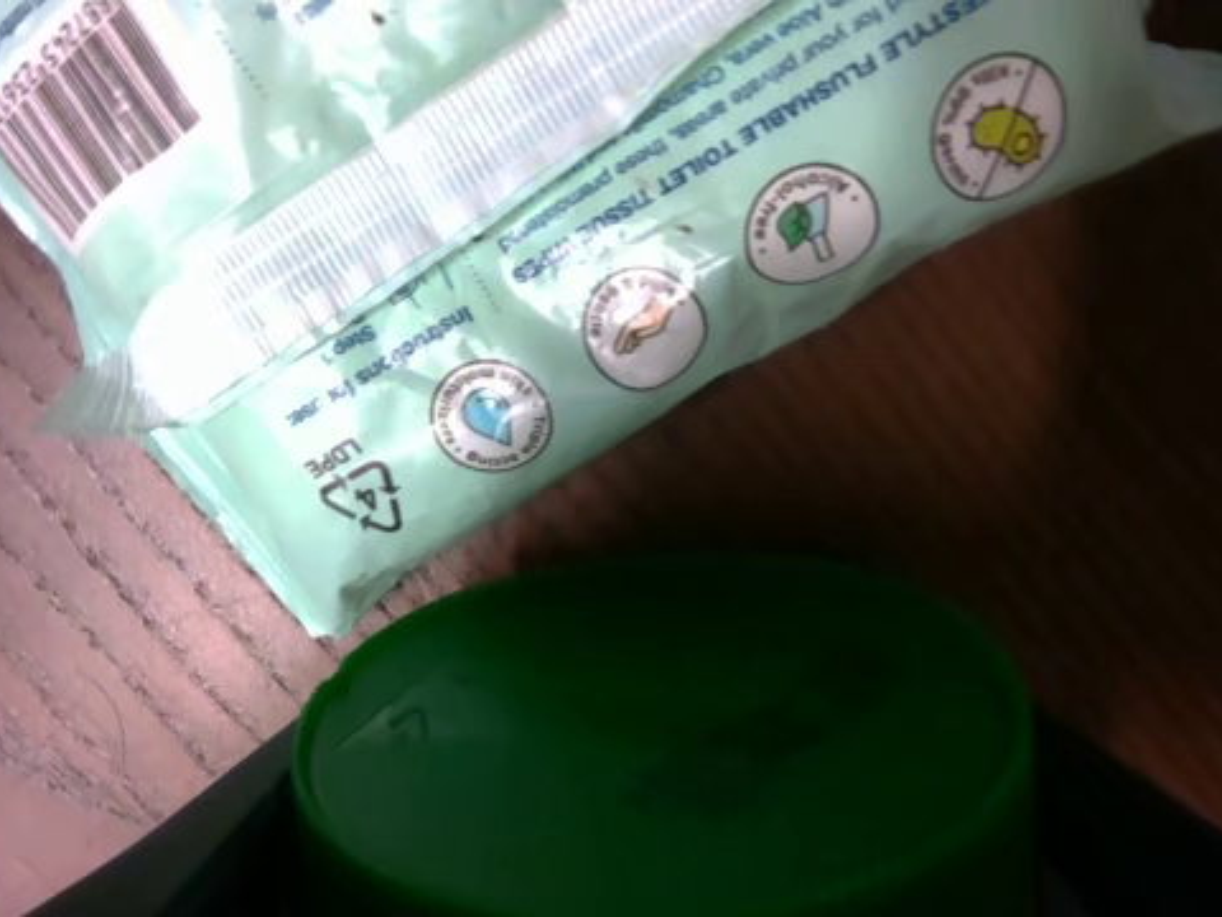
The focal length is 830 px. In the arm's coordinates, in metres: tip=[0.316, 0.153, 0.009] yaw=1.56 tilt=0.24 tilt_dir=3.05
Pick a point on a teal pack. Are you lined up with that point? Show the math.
Teal pack: pixel (411, 289)
Spot straight below the gripper: (645, 675)
Gap right in the picture ~ -0.025 m
Gap up in the picture ~ 0.053 m
Picture right, in the arm's axes = (cos(yaw), sin(yaw)) = (cos(1.56), sin(1.56)) = (0.011, 1.000)
Picture up, in the arm's axes = (-sin(yaw), cos(yaw)) = (-1.000, 0.011)
Move = gap right * picture right + gap up * picture up = -0.025 * (0.011, 1.000) + 0.053 * (-1.000, 0.011) = (-0.053, -0.024) m
Goal = tip + move = (0.316, 0.153) + (-0.053, -0.024) = (0.263, 0.129) m
Length of the move = sqrt((-0.053)**2 + (-0.024)**2) = 0.058 m
Lined up (within 0.02 m)? 0.058 >= 0.02, so no
